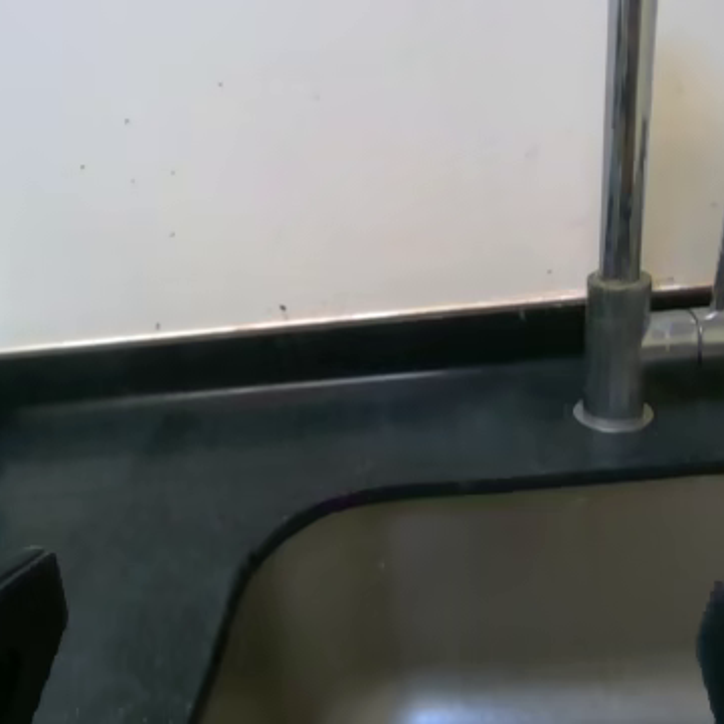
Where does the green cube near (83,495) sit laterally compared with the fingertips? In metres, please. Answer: Not found.
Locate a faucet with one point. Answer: (620,224)
